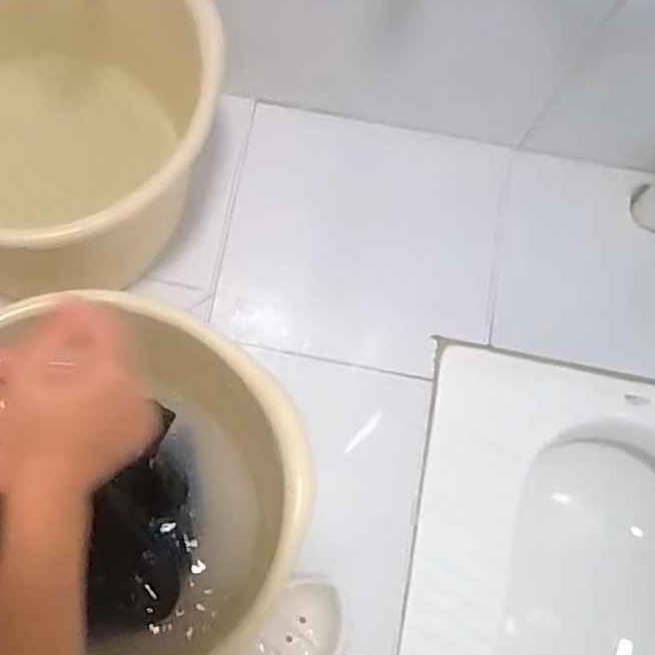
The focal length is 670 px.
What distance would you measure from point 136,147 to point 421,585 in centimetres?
55.2

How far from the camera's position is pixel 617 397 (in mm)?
791

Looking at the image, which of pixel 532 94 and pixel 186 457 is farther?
pixel 532 94

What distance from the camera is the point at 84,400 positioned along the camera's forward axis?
338 millimetres

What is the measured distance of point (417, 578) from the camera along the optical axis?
0.657 meters

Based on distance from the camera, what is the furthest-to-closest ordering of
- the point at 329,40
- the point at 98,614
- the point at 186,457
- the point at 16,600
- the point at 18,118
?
the point at 329,40 > the point at 18,118 > the point at 186,457 > the point at 98,614 > the point at 16,600

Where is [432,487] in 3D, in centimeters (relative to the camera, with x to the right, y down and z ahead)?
(10.5, 17.1, 70.7)

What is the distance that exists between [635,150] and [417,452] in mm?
415

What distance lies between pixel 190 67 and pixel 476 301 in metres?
0.386

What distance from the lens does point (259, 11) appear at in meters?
0.799

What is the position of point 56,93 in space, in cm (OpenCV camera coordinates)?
(-29.5, -24.1, 74.7)

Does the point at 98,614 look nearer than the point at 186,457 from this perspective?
Yes

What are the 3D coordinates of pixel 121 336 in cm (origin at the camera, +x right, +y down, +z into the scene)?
(-11.2, 0.5, 35.6)

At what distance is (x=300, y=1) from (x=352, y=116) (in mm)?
144

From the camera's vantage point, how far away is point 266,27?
2.678ft

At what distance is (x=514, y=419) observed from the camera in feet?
2.486

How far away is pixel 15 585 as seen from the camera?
303 millimetres

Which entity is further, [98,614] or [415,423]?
[415,423]

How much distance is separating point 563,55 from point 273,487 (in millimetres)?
535

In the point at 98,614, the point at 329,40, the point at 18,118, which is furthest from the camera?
the point at 329,40

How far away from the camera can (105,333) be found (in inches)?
13.95

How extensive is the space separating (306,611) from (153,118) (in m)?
0.540

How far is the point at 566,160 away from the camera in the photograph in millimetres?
901
